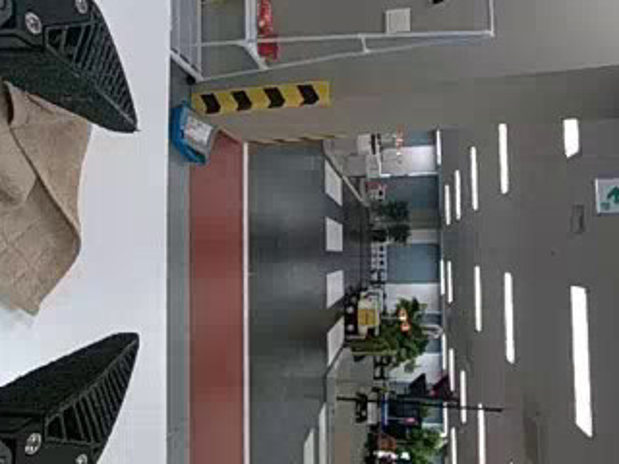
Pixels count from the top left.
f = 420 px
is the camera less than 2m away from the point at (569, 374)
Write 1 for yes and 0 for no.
0

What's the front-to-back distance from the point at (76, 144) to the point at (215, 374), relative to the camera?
2.22m.

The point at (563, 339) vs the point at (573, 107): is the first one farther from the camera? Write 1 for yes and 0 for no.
1

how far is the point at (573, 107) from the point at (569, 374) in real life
2.77m.

